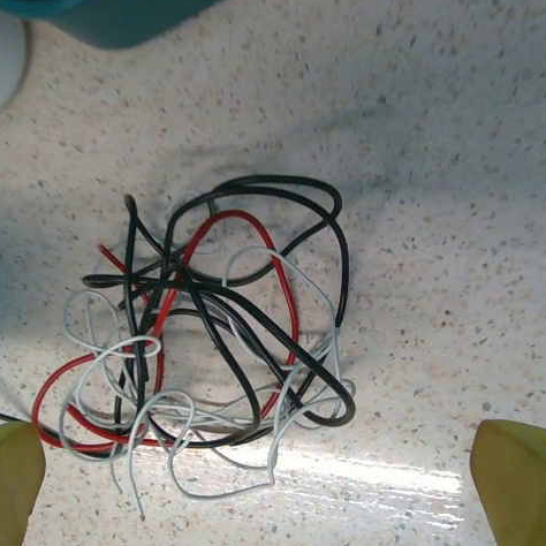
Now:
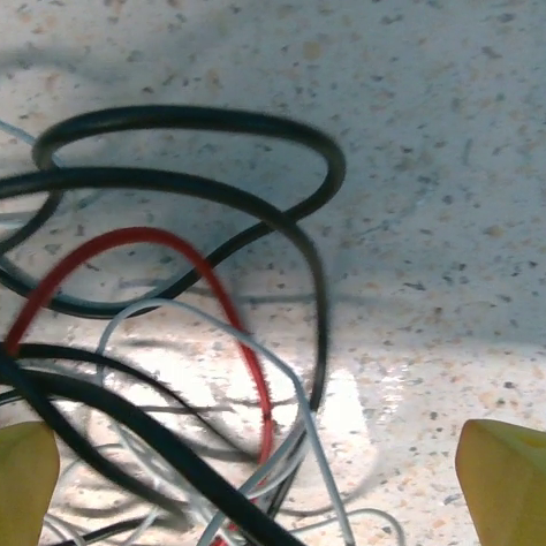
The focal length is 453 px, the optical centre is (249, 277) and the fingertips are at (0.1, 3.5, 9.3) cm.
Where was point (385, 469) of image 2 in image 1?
[374, 368]
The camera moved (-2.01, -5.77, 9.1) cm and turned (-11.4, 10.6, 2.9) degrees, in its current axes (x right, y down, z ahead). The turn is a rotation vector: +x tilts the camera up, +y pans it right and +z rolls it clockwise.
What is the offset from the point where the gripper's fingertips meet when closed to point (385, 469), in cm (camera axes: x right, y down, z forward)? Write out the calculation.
Same point in image 1: (374, 368)
Lens distortion: small
Corrected for the turn = (374, 368) rotated by (11.4, -10.6, -2.9) degrees = (288, 271)
Disparity in y = 271 - 469 = -198 px
Pixels from centre = 271 - 277 = -6 px
Depth = (focal length * move down - pixels from centre * move ahead) / disparity = (453 * (-5.77) - (-6) * 9.1) / (-198) = (-2613.81 - (-54.6)) / (-198) = -2559.21 / (-198) = 12.9 cm
Right of the camera = (x - centre x) * depth / focal length = (385 - 249) * 12.9 / 453 = 3.9 cm
Down from the camera = (y - centre y) * depth / focal length = (469 - 277) * 12.9 / 453 = 5.5 cm
Offset = (right, down, depth) - fingertips = (3.9, 5.5, 12.9) - (0.1, 3.5, 9.3) = (3.8, 2.0, 3.6) cm
Would closing now pinch that exact spot? no
